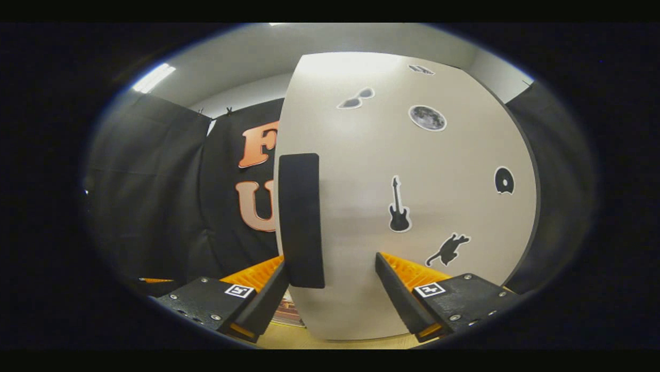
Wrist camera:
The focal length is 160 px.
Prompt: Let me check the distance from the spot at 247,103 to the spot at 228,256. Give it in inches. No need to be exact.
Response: My estimate is 48 in.

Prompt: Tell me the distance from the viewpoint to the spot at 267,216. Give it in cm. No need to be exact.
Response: I'd estimate 87 cm.

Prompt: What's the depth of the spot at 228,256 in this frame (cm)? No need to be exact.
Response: Close to 83 cm.

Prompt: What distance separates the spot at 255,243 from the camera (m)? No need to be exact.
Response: Around 0.87 m.

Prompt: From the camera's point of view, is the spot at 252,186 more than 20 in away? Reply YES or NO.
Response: YES

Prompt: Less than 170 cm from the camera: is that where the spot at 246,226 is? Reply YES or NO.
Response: YES

